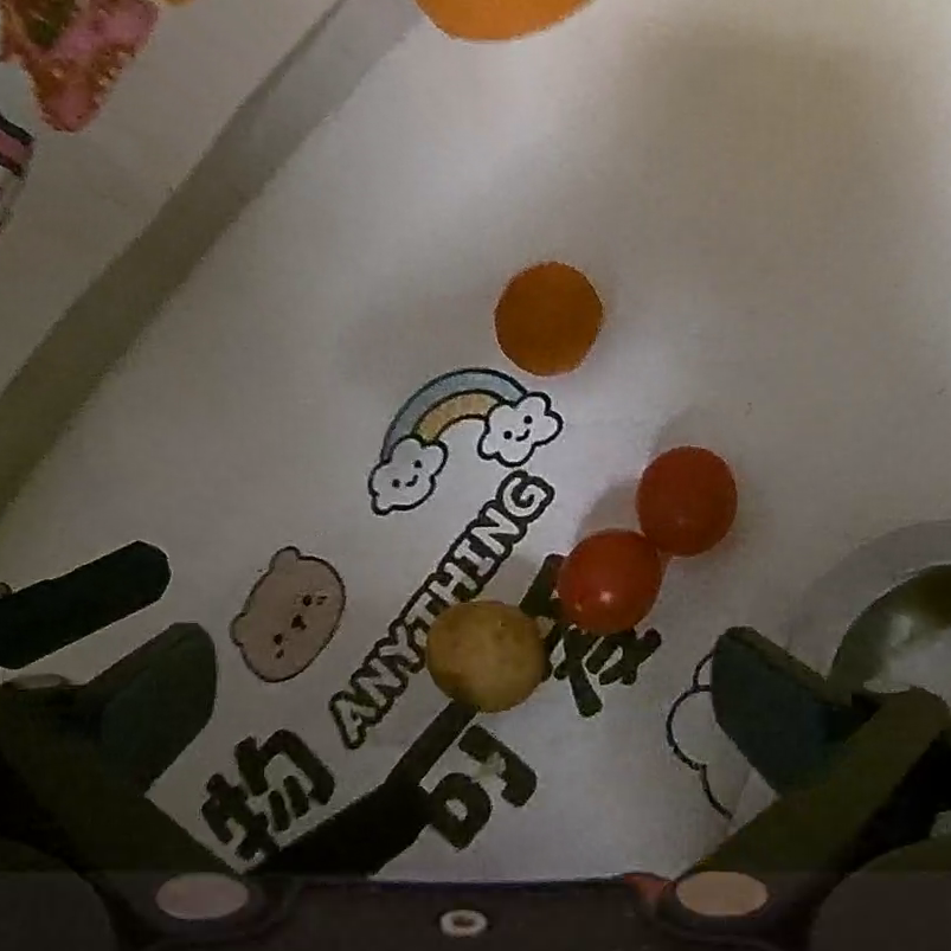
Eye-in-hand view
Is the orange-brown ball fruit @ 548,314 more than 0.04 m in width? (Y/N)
N

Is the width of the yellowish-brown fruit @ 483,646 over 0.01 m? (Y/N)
Y

